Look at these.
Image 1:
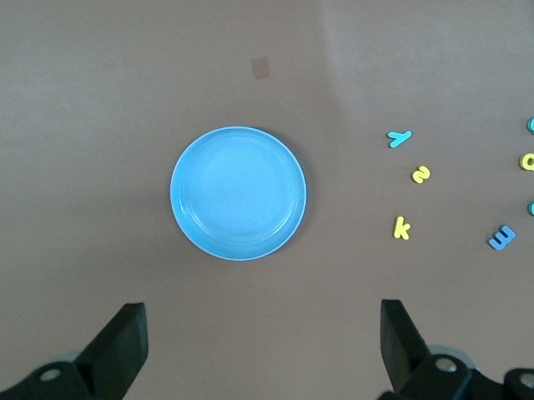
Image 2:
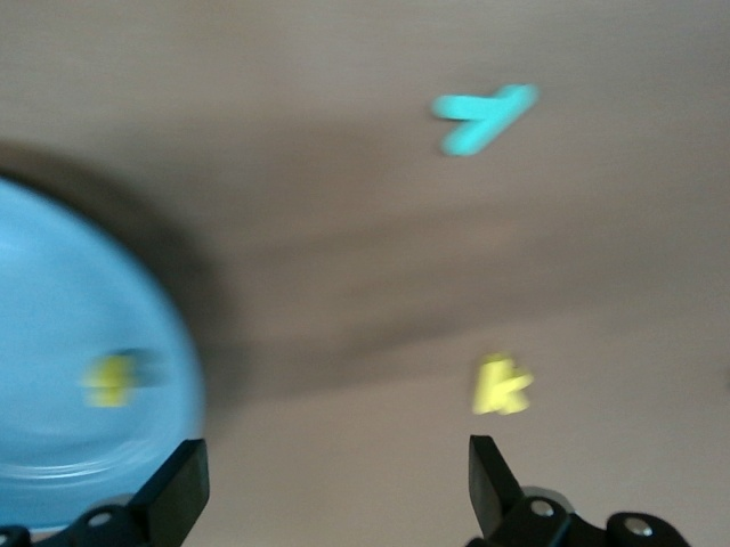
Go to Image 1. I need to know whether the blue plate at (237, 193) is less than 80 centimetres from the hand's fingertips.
Yes

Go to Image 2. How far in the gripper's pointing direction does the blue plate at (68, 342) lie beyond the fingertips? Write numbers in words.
Five centimetres

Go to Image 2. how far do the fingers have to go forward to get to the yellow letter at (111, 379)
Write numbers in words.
Five centimetres

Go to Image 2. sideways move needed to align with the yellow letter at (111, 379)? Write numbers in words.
Eleven centimetres left

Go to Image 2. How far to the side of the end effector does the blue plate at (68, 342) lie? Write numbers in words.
Thirteen centimetres left

